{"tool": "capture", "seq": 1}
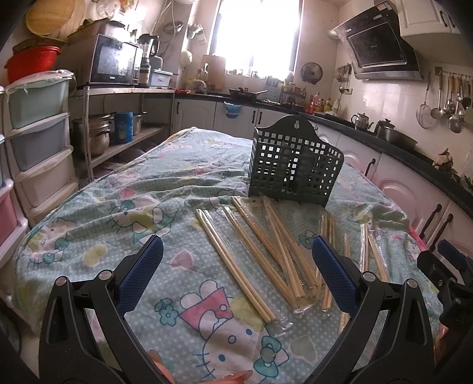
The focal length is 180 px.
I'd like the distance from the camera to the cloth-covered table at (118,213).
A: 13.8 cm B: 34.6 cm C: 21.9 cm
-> C
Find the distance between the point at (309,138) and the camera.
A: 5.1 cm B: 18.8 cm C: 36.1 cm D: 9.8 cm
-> C
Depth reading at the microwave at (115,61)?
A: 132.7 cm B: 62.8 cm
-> B
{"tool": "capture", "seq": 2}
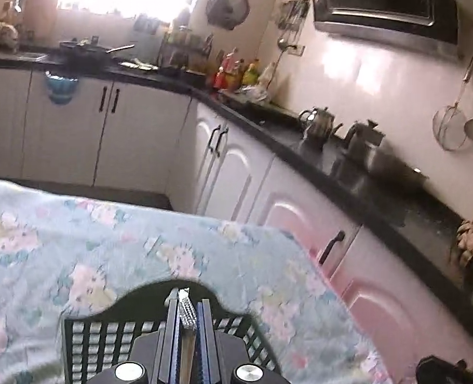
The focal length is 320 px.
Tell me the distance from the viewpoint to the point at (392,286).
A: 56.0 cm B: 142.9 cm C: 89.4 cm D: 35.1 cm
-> A
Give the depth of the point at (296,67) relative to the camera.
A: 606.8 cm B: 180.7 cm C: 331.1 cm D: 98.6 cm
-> B
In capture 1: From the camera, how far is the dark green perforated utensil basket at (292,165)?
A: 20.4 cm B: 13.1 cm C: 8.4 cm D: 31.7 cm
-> D
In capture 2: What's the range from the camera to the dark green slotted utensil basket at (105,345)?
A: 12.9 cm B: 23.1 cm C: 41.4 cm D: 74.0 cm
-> B
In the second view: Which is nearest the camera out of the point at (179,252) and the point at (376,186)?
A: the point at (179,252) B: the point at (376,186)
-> A
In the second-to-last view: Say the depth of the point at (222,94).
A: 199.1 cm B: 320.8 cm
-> A
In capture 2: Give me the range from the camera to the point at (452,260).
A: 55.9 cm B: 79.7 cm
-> A
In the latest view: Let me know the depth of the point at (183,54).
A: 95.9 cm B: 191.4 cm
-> B
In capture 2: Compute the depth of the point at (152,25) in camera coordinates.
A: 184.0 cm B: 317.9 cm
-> A
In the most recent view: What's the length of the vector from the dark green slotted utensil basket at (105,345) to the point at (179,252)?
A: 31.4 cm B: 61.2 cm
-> A
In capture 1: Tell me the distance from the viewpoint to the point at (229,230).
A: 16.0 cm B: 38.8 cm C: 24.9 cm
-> C
